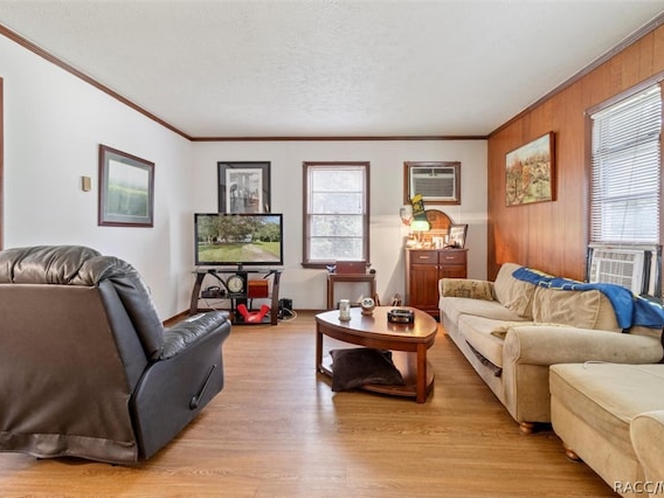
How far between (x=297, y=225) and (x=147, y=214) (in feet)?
6.36

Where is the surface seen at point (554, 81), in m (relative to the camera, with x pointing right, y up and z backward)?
(2.04, 1.54, -3.05)

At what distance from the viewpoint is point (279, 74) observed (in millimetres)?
2881

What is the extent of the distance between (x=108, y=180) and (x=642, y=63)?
14.7ft

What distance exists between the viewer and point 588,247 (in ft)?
9.14

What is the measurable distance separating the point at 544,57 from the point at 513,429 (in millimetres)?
2748

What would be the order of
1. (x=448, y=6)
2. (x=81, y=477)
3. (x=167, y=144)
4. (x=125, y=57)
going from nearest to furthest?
(x=81, y=477), (x=448, y=6), (x=125, y=57), (x=167, y=144)

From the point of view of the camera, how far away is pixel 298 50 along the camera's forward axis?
8.22 ft

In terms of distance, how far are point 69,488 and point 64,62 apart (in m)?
3.03

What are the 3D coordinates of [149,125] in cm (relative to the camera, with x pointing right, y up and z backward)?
(-214, 144, -389)

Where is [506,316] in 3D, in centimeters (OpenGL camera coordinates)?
(156, -60, -296)

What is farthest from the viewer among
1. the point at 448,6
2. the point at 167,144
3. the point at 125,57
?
the point at 167,144

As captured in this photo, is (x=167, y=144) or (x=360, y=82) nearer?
(x=360, y=82)

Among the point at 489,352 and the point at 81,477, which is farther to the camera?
the point at 489,352

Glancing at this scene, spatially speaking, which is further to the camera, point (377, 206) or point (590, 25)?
point (377, 206)

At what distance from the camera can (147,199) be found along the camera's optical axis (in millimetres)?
3893

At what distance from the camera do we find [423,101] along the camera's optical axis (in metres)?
3.48

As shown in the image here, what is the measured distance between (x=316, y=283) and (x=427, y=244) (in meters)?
1.69

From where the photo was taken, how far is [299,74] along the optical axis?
9.43 ft

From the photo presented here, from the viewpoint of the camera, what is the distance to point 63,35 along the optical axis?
2354mm

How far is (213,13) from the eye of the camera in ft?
6.86

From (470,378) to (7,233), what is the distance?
3612 millimetres

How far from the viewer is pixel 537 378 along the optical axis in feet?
6.37
